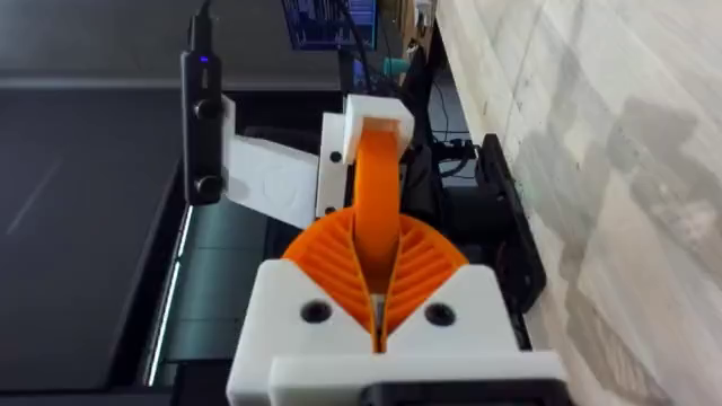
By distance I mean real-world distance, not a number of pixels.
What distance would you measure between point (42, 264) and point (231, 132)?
11.572 feet

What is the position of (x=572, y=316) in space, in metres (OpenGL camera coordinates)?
(0.161, -0.093, -0.322)

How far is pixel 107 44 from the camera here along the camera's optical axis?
12.706 feet

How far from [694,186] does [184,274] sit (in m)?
3.669

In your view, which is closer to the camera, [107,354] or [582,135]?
[582,135]

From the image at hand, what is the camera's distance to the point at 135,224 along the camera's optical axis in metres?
3.273

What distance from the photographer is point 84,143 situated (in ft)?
12.242

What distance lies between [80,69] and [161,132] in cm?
109.9

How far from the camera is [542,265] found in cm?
37.2

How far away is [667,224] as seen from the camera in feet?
0.737

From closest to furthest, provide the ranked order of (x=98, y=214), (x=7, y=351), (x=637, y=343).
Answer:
(x=637, y=343), (x=7, y=351), (x=98, y=214)

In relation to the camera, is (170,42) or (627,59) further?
(170,42)

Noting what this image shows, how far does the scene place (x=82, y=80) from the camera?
415.0 cm

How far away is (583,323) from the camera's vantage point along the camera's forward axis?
30.8 centimetres

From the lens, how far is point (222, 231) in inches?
144.80

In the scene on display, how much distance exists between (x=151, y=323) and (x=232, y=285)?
0.636 metres

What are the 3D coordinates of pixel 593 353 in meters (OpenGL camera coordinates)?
(0.163, -0.112, -0.294)

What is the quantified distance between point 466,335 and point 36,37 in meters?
4.952

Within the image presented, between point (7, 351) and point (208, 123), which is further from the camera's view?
point (7, 351)

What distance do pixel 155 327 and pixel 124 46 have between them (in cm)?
265.2

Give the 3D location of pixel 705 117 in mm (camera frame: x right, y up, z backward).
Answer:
(166, 39, -201)

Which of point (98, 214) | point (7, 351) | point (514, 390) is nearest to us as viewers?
point (514, 390)

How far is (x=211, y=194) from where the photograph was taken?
363 millimetres
